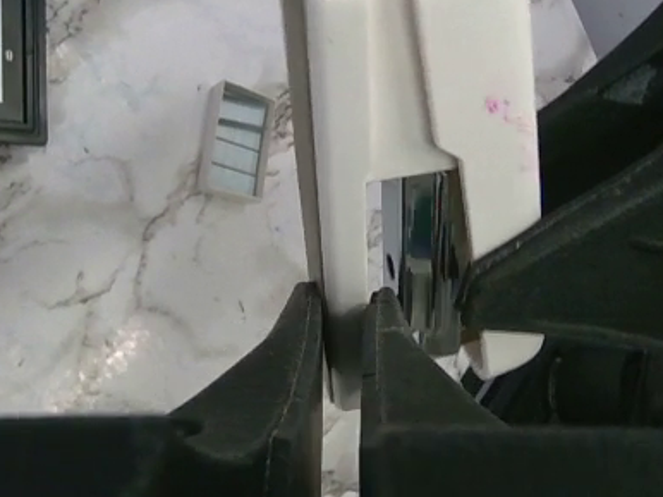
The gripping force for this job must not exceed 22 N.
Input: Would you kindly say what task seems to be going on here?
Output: The gripper seems to be handling a stapler, possibly to load it with staples.
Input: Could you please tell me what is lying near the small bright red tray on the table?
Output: The small tray is whitish, not red.
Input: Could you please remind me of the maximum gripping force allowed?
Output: The maximum gripping force allowed is 22 N.
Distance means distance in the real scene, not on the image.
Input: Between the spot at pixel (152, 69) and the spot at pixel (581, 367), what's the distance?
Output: 13 in
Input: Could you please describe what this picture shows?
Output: Dark gripper fingers hold a white, stapler-like device with a shiny metal part inside, above a marble-patterned surface with a small open tray on it.
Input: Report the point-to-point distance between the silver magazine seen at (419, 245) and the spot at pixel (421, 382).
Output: 2 in
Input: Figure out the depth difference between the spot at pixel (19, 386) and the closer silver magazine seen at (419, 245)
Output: 5 in
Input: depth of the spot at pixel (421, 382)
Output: 4 in
